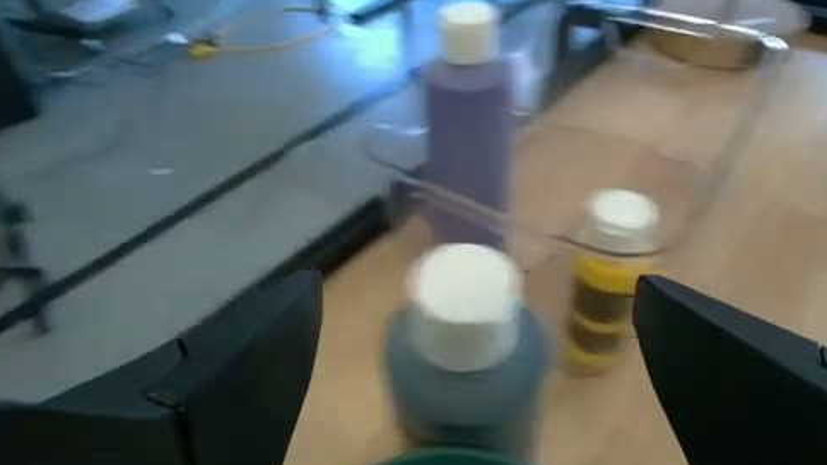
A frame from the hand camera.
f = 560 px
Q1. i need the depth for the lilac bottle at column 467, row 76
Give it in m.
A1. 0.272 m.

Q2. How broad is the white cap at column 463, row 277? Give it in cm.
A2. 2.8 cm.

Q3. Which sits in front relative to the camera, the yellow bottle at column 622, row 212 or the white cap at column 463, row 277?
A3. The white cap.

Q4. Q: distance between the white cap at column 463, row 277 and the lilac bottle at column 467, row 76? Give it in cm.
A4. 15.2 cm.

